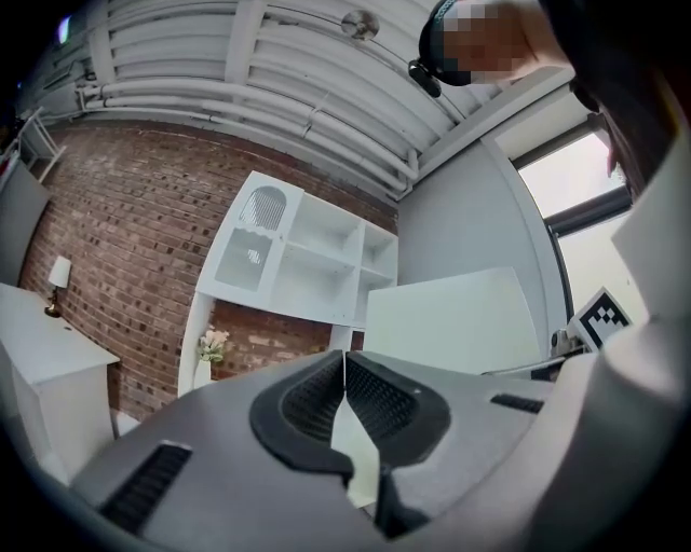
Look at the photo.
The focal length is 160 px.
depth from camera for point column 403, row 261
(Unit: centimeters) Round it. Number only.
154
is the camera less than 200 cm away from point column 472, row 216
yes
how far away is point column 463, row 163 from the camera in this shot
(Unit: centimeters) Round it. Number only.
114
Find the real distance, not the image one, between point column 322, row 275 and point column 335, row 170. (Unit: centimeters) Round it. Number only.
110
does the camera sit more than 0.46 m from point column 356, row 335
yes
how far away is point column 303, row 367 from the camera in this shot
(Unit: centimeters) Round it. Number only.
8
